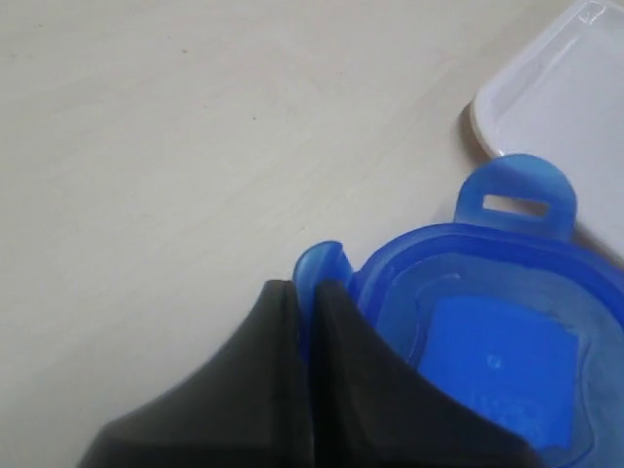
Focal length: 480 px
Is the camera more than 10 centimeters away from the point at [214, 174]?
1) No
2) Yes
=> 2) Yes
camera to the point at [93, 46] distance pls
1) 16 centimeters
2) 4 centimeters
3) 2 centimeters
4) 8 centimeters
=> 1) 16 centimeters
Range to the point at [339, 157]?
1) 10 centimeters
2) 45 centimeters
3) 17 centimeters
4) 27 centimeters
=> 3) 17 centimeters
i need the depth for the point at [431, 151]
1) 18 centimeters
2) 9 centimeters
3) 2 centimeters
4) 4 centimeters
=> 1) 18 centimeters
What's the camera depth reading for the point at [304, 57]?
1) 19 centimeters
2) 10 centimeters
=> 1) 19 centimeters
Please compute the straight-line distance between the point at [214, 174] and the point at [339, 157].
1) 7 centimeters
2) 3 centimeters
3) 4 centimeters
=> 3) 4 centimeters
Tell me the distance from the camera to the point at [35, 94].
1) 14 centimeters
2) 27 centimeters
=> 1) 14 centimeters
